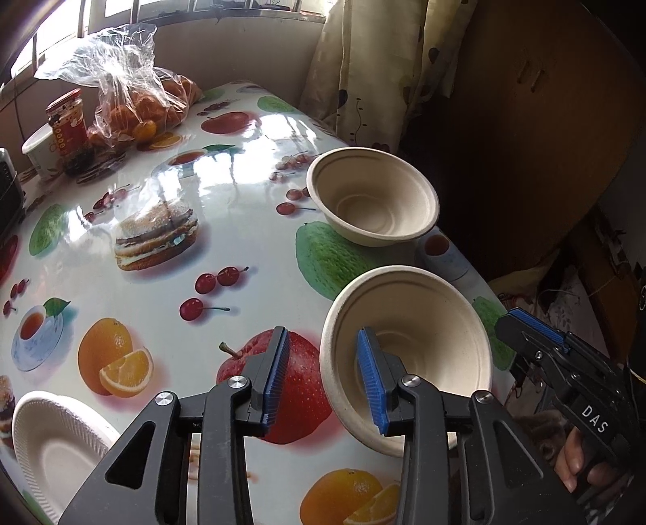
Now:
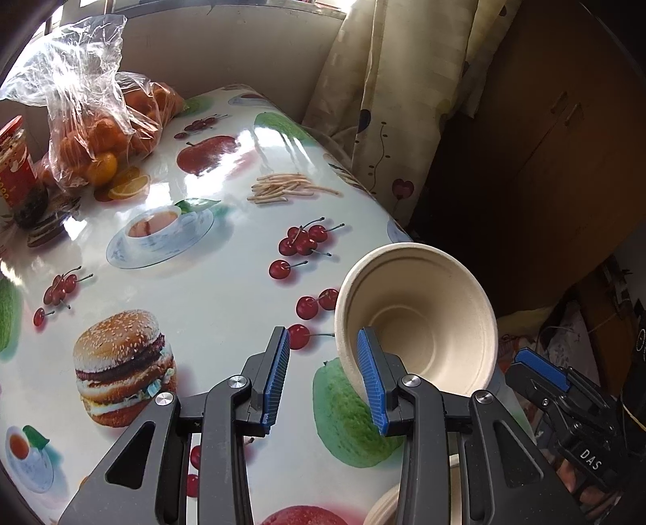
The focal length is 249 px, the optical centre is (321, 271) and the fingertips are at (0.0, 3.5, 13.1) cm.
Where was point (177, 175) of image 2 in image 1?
[201, 135]
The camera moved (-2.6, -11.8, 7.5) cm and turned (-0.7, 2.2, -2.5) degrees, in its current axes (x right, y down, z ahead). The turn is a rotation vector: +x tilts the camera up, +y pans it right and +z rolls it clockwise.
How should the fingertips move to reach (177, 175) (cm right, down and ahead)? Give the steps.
Same point in image 1: (201, 135)
Lens distortion: too large to triangulate
Estimated depth ≈ 22.7 cm
Right of the camera ≈ -16.0 cm
Down from the camera ≈ -10.6 cm
From the fingertips = (right, down, depth) − fingertips = (-16.0, -10.6, 22.7) − (0.0, 3.5, 13.1) = (-16.0, -14.1, 9.6) cm
If I closed now, would that point be between the fingertips? no
